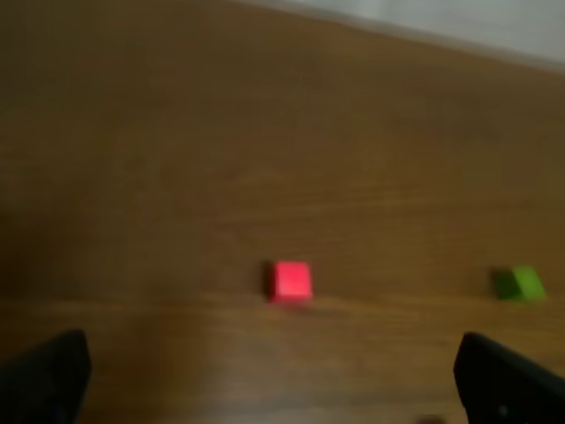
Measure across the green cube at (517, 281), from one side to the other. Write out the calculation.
Actual size: about 3.2 cm
Edges: (517, 266), (517, 300)
Size in the image = 300 - 266 = 34 px
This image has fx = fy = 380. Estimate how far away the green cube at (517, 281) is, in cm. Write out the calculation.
Depth = focal length * actual size / size in the image = 380 * 3.2 / 34 = 35.8 cm
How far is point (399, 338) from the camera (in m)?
0.314
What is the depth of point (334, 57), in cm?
48.1
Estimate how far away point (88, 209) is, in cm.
30.2
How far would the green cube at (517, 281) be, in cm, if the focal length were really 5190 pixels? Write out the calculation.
Depth = focal length * actual size / size in the image = 5190 * 3.2 / 34 = 488.5 cm
